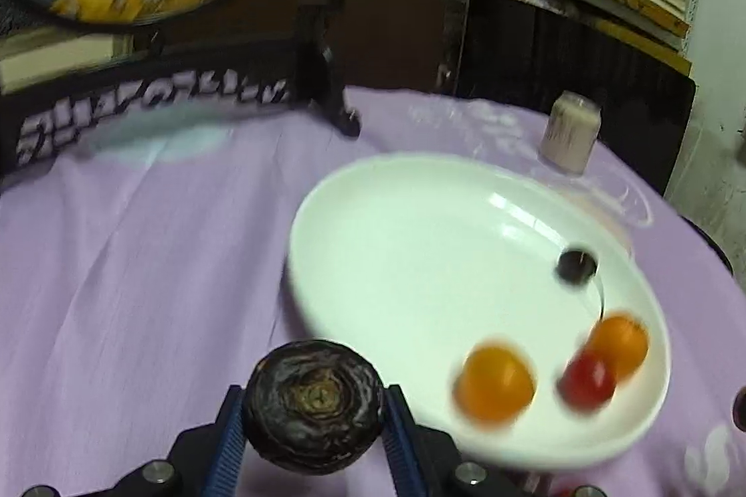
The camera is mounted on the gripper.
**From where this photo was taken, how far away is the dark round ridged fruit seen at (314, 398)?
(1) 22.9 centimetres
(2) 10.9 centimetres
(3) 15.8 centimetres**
2

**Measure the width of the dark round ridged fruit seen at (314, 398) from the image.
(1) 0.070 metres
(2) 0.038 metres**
2

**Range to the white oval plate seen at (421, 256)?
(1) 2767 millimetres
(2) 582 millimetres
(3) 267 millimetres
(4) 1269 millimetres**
3

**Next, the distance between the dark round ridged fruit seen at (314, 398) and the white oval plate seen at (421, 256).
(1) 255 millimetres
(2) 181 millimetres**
2

